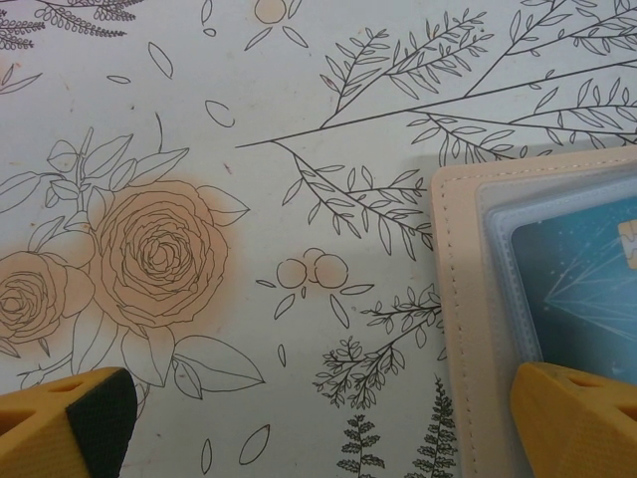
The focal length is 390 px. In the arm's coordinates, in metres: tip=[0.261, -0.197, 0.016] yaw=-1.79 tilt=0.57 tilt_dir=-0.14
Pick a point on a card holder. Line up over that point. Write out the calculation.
Card holder: at (485, 358)
Going straight down, the gripper lands at: (324, 375)
Offset right in the picture: about 0.042 m
Offset up in the picture: about 0.004 m
Picture right, in the arm's axes = (cos(yaw), sin(yaw)) = (cos(-1.79), sin(-1.79)) = (-0.217, -0.976)
Picture up, in the arm's axes = (-sin(yaw), cos(yaw)) = (0.976, -0.217)
Move = offset right * picture right + offset up * picture up = 0.042 * (-0.217, -0.976) + 0.004 * (0.976, -0.217) = (-0.005, -0.042) m
Target = tip + move = (0.261, -0.197) + (-0.005, -0.042) = (0.256, -0.239) m
Length of the move = sqrt((-0.005)^2 + (-0.042)^2) = 0.042 m
Lined up to begin with (within 0.02 m)? 0.042 >= 0.02, so no
